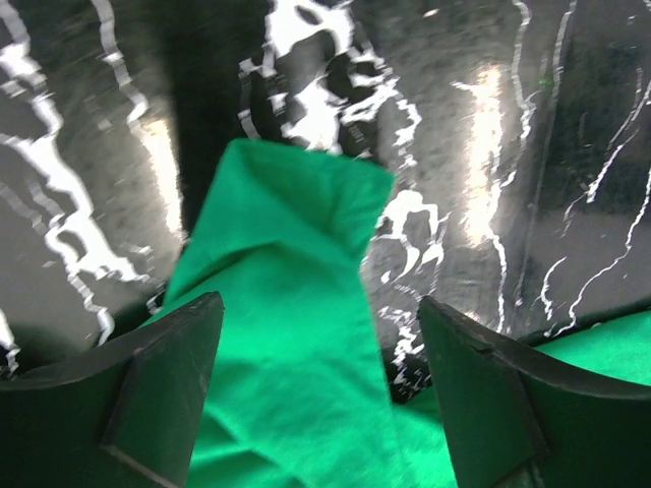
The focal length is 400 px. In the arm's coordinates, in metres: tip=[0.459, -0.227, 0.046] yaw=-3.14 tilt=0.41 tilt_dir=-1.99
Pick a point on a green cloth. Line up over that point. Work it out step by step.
Green cloth: pixel (301, 414)
Spot straight below the gripper: (314, 273)
Error right in the image ≈ -0.008 m
Error up in the image ≈ -0.074 m
Image right, in the arm's axes = (cos(yaw), sin(yaw)) = (cos(-3.14), sin(-3.14)) = (-1.000, -0.002)
Image up, in the arm's axes = (-sin(yaw), cos(yaw)) = (0.002, -1.000)
Move = error right * image right + error up * image up = -0.008 * (-1.000, -0.002) + (-0.074) * (0.002, -1.000) = (0.008, 0.074) m
Target = tip + move = (0.459, -0.227) + (0.008, 0.074) = (0.467, -0.153) m
Length of the move = sqrt(0.008^2 + 0.074^2) = 0.074 m
Lined up to begin with (within 0.02 m)? 0.074 >= 0.02, so no
